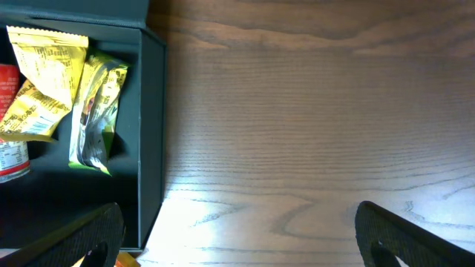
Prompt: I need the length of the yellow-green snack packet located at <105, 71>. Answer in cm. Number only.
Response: 11.0

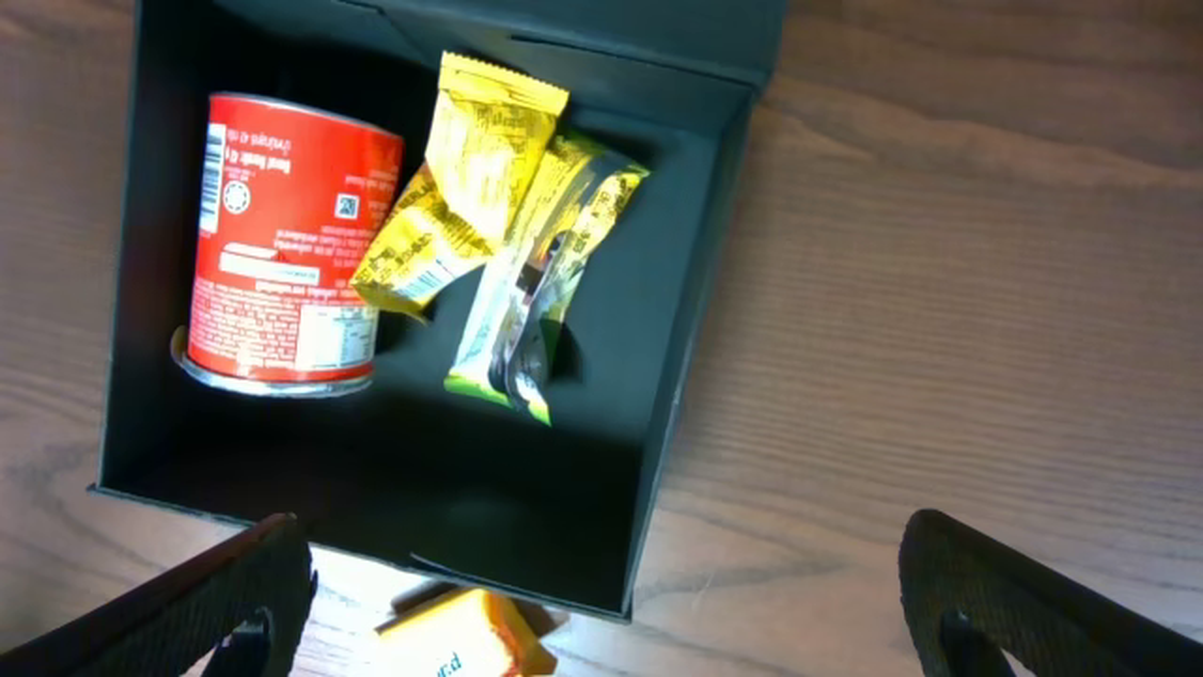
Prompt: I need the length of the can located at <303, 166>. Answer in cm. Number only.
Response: 9.9

